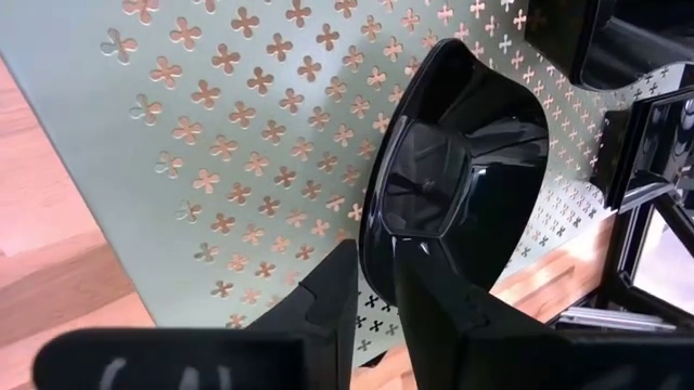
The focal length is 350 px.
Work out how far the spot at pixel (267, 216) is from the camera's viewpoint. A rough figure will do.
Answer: 0.12 m
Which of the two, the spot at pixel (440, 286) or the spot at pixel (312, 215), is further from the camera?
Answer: the spot at pixel (312, 215)
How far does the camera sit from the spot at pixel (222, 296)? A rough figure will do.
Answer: 0.12 m
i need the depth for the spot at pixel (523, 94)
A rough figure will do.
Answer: 0.13 m
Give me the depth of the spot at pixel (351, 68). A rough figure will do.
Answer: 0.12 m
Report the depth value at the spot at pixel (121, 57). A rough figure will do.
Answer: 0.09 m
